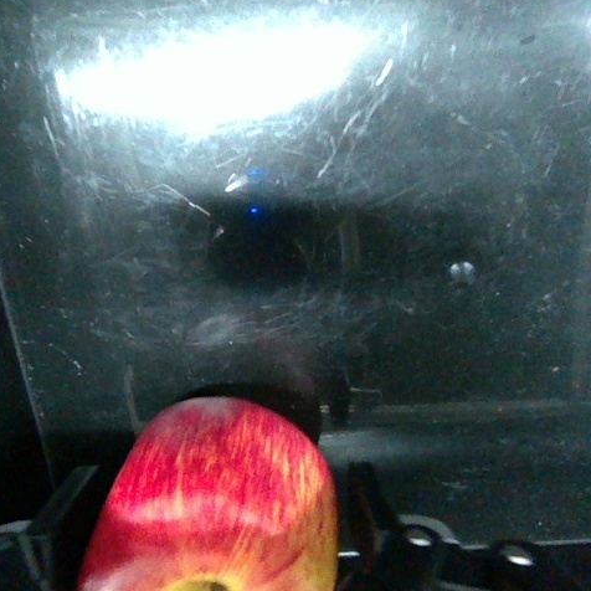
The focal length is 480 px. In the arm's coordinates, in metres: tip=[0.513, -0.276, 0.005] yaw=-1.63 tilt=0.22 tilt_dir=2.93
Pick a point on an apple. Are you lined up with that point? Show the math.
Apple: at (221, 500)
Spot straight below the gripper: (229, 463)
Offset right in the picture ≈ 0.004 m
Offset up in the picture ≈ 0.024 m, ignoring height (the point only appears below the landing spot because of the viewpoint)
Picture right, in the arm's axes = (cos(yaw), sin(yaw)) = (cos(-1.63), sin(-1.63)) = (-0.059, -0.998)
Picture up, in the arm's axes = (-sin(yaw), cos(yaw)) = (0.998, -0.059)
Move = offset right × picture right + offset up × picture up = 0.004 × (-0.059, -0.998) + 0.024 × (0.998, -0.059) = (0.024, -0.005) m
Target = tip + move = (0.513, -0.276) + (0.024, -0.005) = (0.537, -0.281) m
Distance to move = √(0.024² + (-0.005)²) = 0.025 m
Lined up (within 0.02 m)? 0.025 ≥ 0.02, so no
